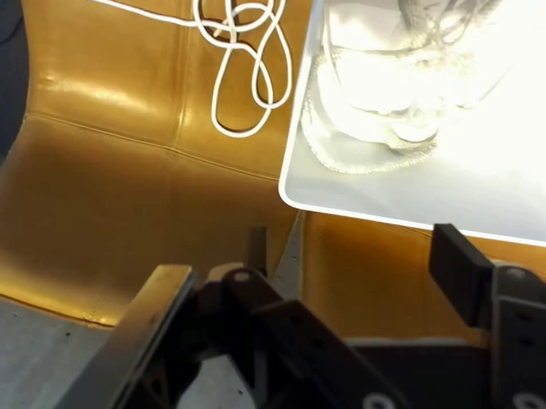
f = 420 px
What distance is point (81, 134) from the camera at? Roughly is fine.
It's about 60 centimetres away.
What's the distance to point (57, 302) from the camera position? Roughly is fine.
Its depth is about 46 centimetres.
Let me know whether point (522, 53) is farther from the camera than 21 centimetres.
yes
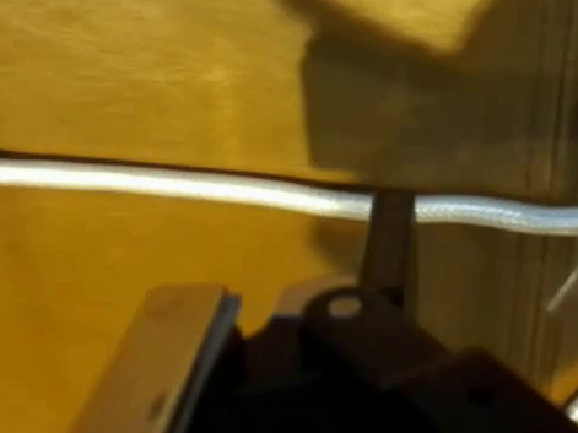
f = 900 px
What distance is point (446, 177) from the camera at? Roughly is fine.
It's about 19 centimetres away.
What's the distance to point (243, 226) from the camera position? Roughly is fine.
Its depth is about 21 centimetres.
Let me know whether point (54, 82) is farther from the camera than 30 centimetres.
no
